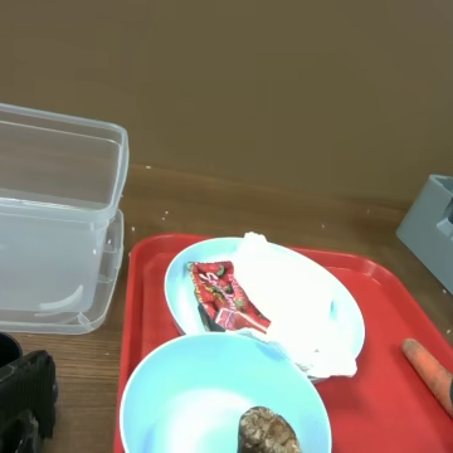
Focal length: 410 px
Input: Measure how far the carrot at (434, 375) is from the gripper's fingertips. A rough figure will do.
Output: About 31 cm
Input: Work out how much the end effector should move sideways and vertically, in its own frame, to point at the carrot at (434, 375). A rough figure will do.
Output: Right by 15 cm / down by 19 cm
